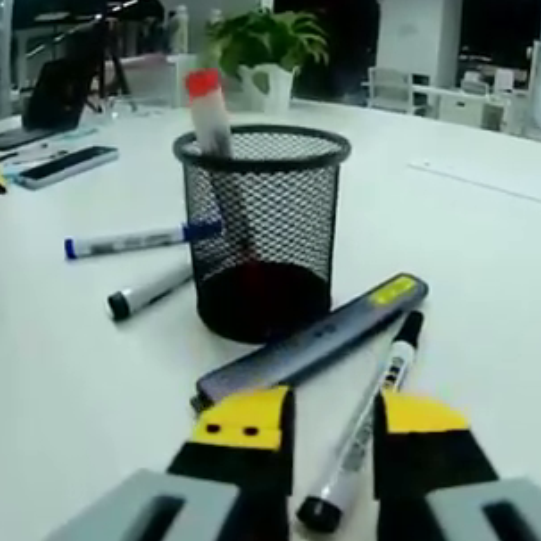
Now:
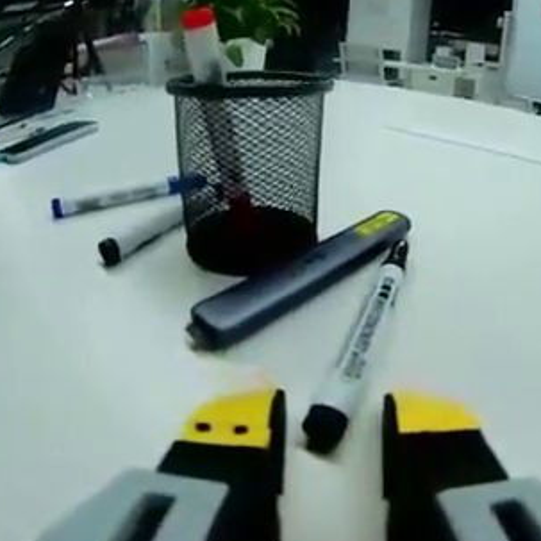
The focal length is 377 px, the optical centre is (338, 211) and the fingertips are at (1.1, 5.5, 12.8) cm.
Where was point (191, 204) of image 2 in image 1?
[201, 262]
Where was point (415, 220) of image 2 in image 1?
[432, 283]
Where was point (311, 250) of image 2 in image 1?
[322, 321]
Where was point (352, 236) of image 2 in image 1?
[366, 305]
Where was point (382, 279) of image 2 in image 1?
[392, 359]
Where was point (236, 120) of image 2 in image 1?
[244, 194]
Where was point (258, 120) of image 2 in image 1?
[267, 194]
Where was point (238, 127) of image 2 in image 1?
[246, 201]
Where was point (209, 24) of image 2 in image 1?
[215, 89]
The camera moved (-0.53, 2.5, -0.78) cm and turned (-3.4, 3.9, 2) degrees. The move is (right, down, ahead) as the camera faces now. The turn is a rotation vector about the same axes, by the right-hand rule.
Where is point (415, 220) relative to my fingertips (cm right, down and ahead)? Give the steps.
Match in image 1: (432, 283)
Lens distortion: small
With the camera's turn undone = (432, 283) rotated by (3.4, -3.9, -2) degrees = (406, 256)
Disparity in y = 256 - 220 = 36 px
Pixels from centre = 256 - 211 = 45 px
Depth = (focal length · move down - pixels from centre · move ahead) / disparity = (377 · 2.5 - 45 · (-0.78)) / 36 = (942.5 - (-35.1)) / 36 = 977.6 / 36 = 27.2 cm
Right of the camera = (x - centre x) · depth / focal length = (415 - 338) · 27.2 / 377 = 5.6 cm
Down from the camera = (y - centre y) · depth / focal length = (220 - 211) · 27.2 / 377 = 0.6 cm
Offset = (right, down, depth) - fingertips = (5.6, 0.6, 27.2) - (1.1, 5.5, 12.8) = (4.5, -4.9, 14.4) cm
Would closing now pinch that exact spot? no
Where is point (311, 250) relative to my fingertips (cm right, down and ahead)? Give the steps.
Match in image 1: (322, 321)
Lens distortion: small
With the camera's turn undone = (322, 321) rotated by (3.4, -3.9, -2) degrees = (300, 299)
Disparity in y = 299 - 250 = 49 px
Pixels from centre = 299 - 211 = 88 px
Depth = (focal length · move down - pixels from centre · move ahead) / disparity = (377 · 2.5 - 88 · (-0.78)) / 49 = (942.5 - (-68.64)) / 49 = 1011.14 / 49 = 20.6 cm
Right of the camera = (x - centre x) · depth / focal length = (311 - 338) · 20.6 / 377 = -1.5 cm
Down from the camera = (y - centre y) · depth / focal length = (250 - 211) · 20.6 / 377 = 2.1 cm
Offset = (right, down, depth) - fingertips = (-1.5, 2.1, 20.6) - (1.1, 5.5, 12.8) = (-2.6, -3.4, 7.8) cm
Would closing now pinch that exact spot? no
